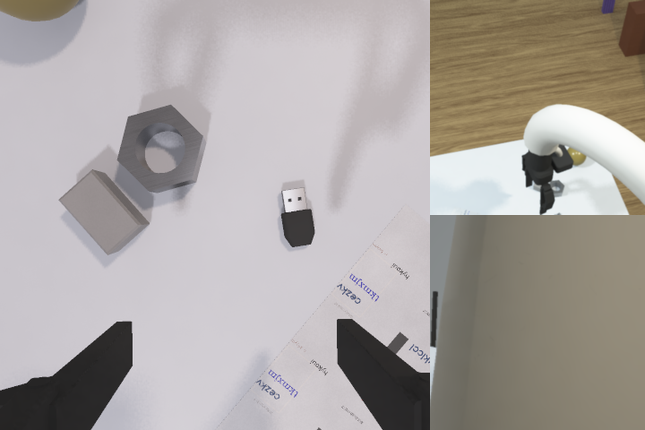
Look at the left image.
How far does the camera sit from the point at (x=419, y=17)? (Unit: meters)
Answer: The depth of the point at (x=419, y=17) is 0.202 m.
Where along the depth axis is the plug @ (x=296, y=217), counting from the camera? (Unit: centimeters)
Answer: From the lens, the plug @ (x=296, y=217) is about 19.9 cm away.
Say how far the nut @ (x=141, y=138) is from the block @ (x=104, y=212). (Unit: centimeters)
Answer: Measured point to point, the nut @ (x=141, y=138) and the block @ (x=104, y=212) are 4.2 cm apart.
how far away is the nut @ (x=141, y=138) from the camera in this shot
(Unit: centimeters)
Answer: The nut @ (x=141, y=138) has a depth from the camera of 19.7 cm.
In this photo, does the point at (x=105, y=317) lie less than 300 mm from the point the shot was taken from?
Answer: Yes
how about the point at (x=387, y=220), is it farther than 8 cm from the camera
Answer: Yes
